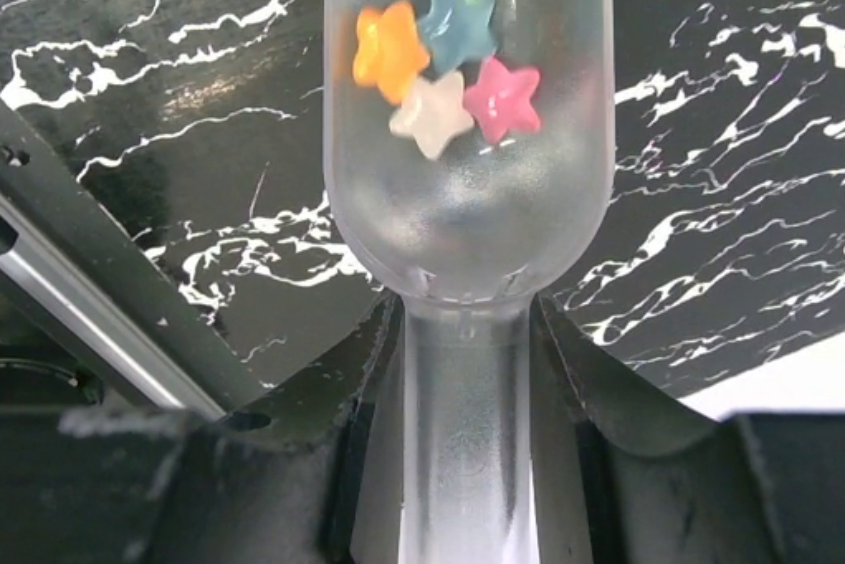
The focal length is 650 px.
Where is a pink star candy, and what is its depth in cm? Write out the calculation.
Location: (496, 101)
Endpoints: (501, 63), (501, 138)
Apparent span = 138 - 63 = 75 px
Actual span ≈ 1.3 cm
Distance = focal length * actual span / apparent span = 650 * 1.3 / 75 = 11.3 cm
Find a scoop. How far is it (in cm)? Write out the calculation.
Location: (467, 118)
Endpoints: (329, 200), (607, 200)
Apparent span = 607 - 329 = 278 px
Actual span ≈ 5.3 cm
Distance = focal length * actual span / apparent span = 650 * 5.3 / 278 = 12.4 cm
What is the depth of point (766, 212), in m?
0.37
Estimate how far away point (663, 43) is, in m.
0.28
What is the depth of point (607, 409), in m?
0.08
